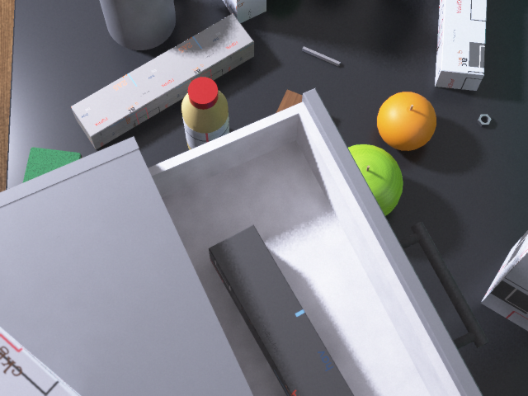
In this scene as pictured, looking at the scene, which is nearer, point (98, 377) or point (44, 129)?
point (98, 377)

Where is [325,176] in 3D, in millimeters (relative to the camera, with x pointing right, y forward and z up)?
(53, 815, 19)

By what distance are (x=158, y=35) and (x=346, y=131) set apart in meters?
0.242

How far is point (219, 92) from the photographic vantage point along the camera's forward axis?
0.984 meters

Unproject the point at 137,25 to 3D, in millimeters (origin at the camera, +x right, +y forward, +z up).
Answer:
(-141, 1058, 191)

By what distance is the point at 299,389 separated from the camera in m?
0.752

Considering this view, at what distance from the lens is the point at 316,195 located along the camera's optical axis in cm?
84.7

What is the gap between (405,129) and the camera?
1.020m

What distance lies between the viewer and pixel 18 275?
0.732 metres

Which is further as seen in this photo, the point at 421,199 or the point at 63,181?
the point at 421,199

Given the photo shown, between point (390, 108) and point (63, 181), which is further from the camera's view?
point (390, 108)

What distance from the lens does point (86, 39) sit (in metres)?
1.114

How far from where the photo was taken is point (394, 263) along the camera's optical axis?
2.470 feet

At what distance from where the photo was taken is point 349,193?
78.6 cm

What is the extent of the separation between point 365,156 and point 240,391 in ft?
1.179

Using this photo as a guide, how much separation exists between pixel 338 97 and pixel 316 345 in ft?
1.325

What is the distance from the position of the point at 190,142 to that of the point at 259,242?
0.272 meters
